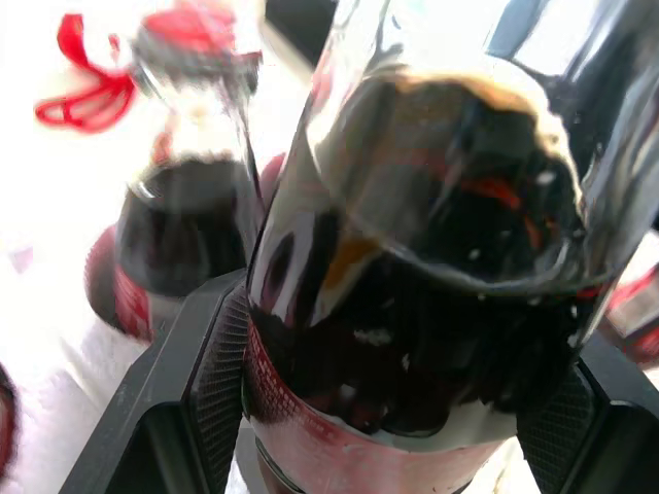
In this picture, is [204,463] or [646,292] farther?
[646,292]

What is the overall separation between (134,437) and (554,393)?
64mm

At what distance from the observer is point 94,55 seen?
34.3cm

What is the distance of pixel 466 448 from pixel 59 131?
0.348 m

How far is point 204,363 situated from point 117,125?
12.69 inches

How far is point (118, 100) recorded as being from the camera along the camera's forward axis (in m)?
0.338

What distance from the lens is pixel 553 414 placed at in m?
0.067

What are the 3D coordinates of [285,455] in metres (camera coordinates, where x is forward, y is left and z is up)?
(0.071, 0.008, -0.036)

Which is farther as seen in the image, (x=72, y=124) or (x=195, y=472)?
(x=72, y=124)

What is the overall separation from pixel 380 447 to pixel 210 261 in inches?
3.04

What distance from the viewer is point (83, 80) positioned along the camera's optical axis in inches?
13.49

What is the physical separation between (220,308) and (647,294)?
262 mm

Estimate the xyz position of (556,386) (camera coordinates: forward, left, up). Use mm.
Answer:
(65, -37, -22)

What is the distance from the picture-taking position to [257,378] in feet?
0.225

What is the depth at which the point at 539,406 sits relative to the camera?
6.6 centimetres

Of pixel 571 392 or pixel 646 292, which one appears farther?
pixel 646 292

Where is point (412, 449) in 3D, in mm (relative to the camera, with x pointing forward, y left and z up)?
(61, -12, -30)

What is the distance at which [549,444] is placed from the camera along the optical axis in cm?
6.7

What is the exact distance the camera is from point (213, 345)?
6.6 cm

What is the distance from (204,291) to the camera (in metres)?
0.077
